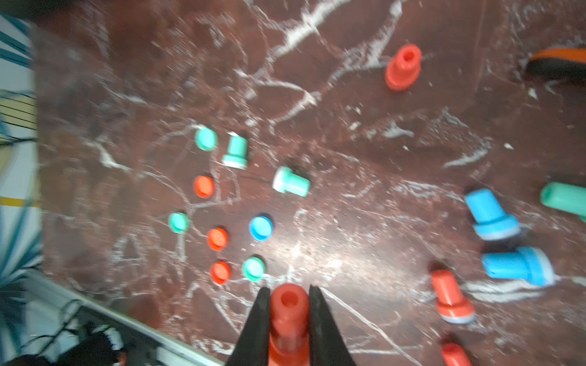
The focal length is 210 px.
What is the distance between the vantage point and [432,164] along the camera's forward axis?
0.621 ft

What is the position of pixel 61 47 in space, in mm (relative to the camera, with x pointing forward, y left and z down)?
(362, 401, -218)

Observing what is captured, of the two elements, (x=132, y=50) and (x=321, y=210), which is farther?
(x=132, y=50)

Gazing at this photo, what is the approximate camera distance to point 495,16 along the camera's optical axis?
16.7 centimetres

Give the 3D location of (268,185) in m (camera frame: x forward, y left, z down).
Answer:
(0.247, 0.023, 0.006)

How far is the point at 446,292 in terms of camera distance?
17.7cm

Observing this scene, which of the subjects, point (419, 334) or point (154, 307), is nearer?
point (419, 334)

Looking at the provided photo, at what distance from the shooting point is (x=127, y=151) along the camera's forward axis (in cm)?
32.5

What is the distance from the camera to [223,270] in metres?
0.276

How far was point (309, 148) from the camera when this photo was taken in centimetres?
22.7

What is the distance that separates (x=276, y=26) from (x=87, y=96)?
0.349 m

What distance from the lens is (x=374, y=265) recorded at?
0.700ft

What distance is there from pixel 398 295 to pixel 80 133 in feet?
1.764

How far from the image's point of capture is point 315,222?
0.231m

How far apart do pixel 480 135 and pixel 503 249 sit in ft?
0.308

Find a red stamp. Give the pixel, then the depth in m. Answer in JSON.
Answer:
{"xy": [288, 316], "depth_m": 0.077}

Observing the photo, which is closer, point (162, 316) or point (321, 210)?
point (321, 210)

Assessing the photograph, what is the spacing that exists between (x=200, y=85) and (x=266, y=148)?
12.2 cm
